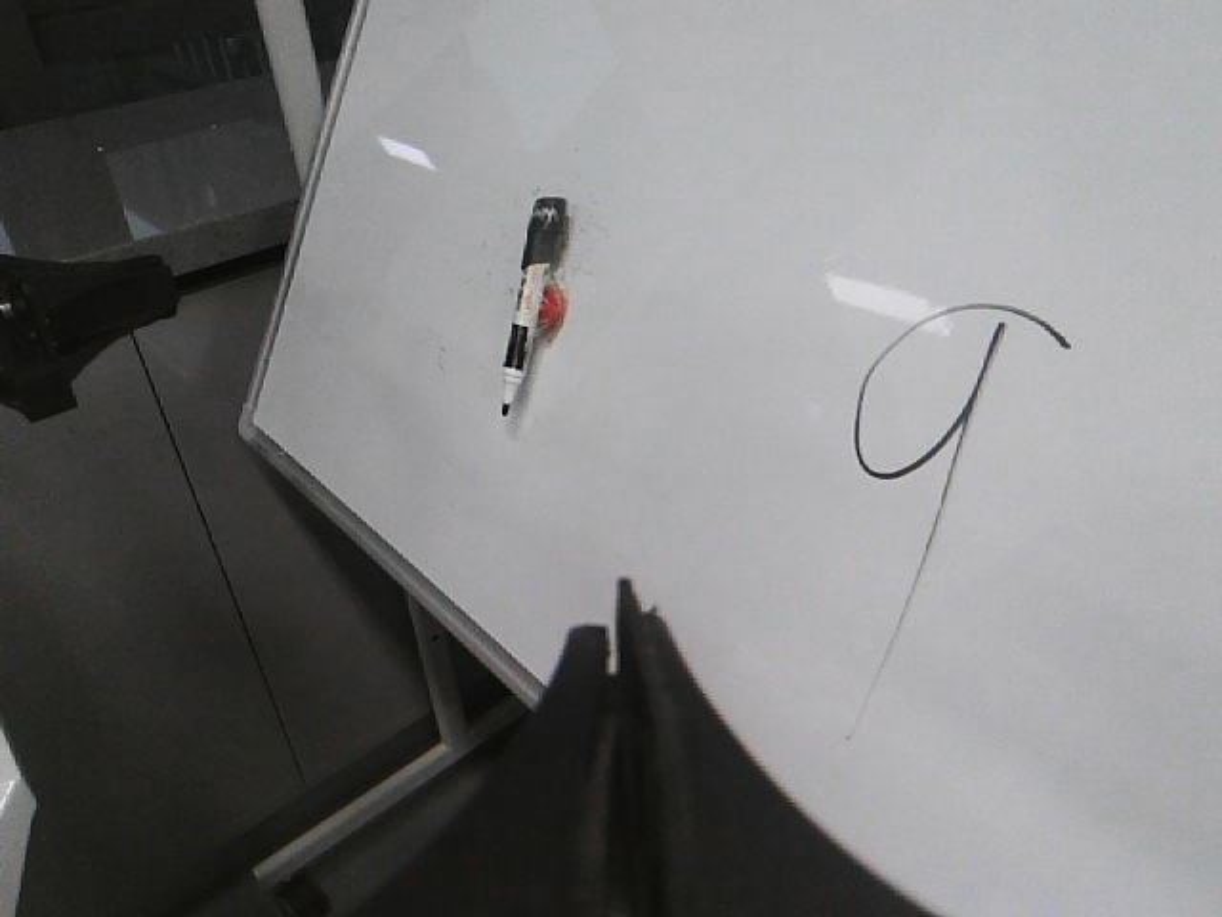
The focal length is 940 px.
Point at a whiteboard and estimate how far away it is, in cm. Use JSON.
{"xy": [795, 180], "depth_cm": 48.6}
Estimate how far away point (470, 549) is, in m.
0.656
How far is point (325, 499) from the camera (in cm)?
79.2
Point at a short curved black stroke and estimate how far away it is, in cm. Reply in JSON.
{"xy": [974, 306], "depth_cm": 41.5}
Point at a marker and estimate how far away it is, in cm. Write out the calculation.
Pixel: (548, 218)
Edges: (516, 394), (553, 197)
Size in pixels = sqrt((553 - 516)^2 + (394 - 197)^2) = 200 px
Real size ≈ 12.8 cm
Depth = focal length * real size / size in pixels = 940 * 12.8 / 200 = 60.2 cm
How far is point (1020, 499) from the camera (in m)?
0.394
